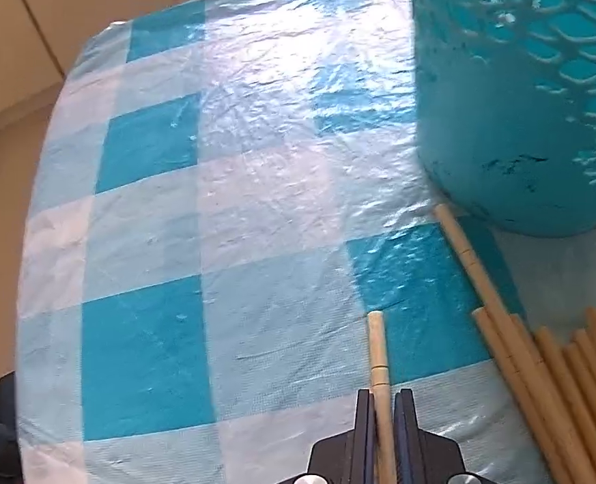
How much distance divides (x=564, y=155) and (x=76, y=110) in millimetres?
256

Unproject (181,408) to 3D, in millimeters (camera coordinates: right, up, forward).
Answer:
(-41, -54, 130)

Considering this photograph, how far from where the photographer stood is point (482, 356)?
123 millimetres

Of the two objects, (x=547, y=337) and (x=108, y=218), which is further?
(x=108, y=218)

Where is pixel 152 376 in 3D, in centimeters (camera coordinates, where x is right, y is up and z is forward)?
(-5.3, -4.5, 13.7)

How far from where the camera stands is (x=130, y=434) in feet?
0.41

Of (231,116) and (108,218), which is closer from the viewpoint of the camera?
(108,218)

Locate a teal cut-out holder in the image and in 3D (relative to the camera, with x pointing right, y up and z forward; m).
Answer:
[578,37], at (0.062, 0.051, 0.074)

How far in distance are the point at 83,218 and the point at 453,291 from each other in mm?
164

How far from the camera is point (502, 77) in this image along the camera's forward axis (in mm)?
97

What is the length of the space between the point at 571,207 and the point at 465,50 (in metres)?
0.07

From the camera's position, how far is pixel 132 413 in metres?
0.13

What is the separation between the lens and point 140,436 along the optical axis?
0.413ft

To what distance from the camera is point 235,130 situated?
0.19 meters

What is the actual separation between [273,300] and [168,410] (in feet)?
0.17

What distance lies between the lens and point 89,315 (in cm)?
15.3

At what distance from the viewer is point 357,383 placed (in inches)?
4.95
